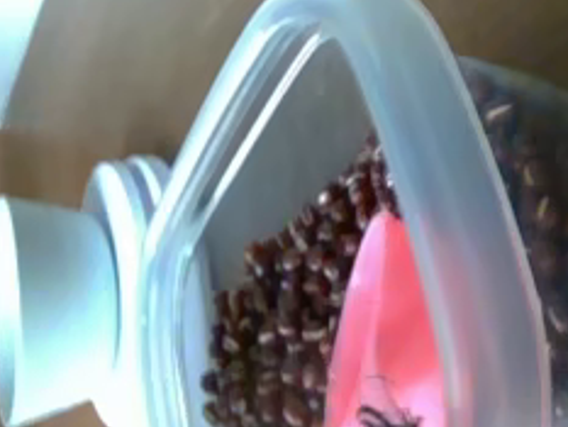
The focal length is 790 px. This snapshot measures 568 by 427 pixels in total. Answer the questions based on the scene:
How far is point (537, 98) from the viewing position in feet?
0.501

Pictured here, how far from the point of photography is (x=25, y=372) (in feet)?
1.330

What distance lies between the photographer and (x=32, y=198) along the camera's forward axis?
979mm

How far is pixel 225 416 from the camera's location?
9.15 inches

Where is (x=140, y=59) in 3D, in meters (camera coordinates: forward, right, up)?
(0.550, -0.090, 0.101)

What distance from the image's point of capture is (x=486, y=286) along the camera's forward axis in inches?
4.11

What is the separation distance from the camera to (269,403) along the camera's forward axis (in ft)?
0.717

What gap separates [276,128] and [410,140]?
0.077 metres

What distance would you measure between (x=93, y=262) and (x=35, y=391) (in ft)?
0.215

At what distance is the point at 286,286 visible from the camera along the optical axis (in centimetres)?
22.3

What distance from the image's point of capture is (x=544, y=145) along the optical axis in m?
0.142

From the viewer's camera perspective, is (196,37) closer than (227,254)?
No

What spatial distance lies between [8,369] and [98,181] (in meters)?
0.118

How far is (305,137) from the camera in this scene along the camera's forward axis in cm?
19.3

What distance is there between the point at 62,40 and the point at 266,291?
25.28 inches

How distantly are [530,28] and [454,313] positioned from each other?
4.58 inches

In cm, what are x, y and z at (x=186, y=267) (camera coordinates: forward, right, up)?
(23.6, -2.6, -1.5)

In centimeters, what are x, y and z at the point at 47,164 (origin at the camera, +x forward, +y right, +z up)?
(89.1, -23.4, 5.2)

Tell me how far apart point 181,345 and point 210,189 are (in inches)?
2.09
